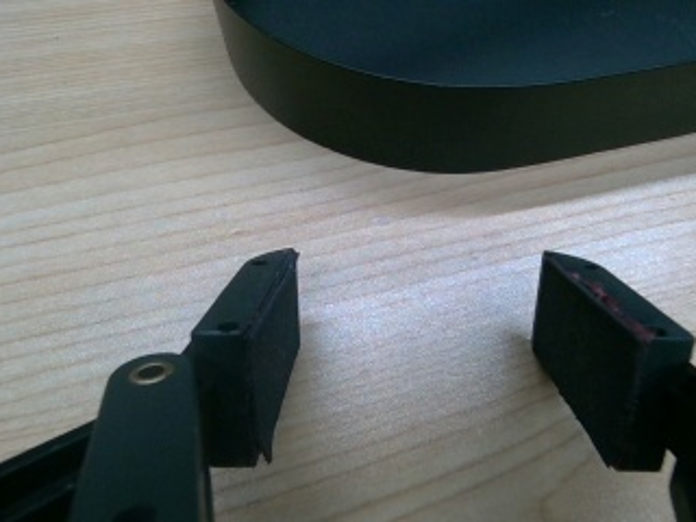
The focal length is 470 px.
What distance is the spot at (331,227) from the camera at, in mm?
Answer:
124 mm
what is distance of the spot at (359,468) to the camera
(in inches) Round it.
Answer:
4 in
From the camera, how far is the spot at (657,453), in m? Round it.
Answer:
0.07 m
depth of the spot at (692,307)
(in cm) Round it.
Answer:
11 cm
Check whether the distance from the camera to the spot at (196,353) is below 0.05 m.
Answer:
nope
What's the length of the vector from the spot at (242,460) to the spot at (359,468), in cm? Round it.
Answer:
3 cm
